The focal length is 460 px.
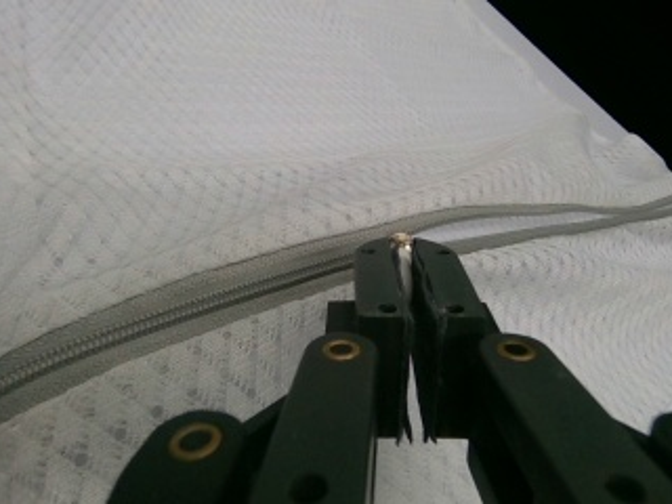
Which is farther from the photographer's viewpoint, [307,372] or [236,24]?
[236,24]

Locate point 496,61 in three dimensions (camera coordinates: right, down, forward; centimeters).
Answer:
(13.7, -16.2, 38.0)

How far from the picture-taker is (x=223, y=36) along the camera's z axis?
228 millimetres

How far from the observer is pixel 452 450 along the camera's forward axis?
0.388 feet

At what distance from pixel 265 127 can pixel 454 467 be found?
147mm

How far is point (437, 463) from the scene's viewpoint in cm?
11.4

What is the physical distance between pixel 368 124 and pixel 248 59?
0.217 feet

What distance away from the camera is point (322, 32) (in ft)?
0.92

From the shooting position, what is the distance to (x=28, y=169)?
137 millimetres

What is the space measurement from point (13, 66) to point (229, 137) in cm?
7.5

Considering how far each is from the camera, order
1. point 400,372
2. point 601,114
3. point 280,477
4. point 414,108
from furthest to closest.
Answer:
point 601,114, point 414,108, point 400,372, point 280,477

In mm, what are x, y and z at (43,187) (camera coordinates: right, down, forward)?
(-78, -17, 124)

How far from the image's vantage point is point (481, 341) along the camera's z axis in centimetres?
7.1

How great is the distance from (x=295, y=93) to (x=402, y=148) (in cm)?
5.9

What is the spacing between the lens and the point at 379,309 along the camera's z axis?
7.9cm

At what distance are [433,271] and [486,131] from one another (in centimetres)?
22.0

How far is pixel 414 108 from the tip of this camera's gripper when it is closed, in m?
0.18

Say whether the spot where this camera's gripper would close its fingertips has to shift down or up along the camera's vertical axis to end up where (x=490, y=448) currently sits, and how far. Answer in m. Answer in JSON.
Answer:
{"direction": "down", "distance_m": 0.022}

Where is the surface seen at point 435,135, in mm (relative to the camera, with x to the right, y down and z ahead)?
(56, -65, 251)

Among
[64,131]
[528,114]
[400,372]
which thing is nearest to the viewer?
[400,372]

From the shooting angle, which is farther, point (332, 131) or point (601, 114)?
point (601, 114)

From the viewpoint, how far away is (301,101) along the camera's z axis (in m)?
0.22

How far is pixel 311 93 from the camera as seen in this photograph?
0.746ft

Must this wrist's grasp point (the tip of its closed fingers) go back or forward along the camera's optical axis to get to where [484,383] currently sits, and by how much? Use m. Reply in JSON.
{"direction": "back", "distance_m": 0.046}

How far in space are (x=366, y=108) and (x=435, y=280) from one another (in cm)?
17.5

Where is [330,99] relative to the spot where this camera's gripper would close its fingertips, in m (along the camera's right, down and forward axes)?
(-0.017, -0.085, 0.118)

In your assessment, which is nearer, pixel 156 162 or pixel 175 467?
pixel 175 467
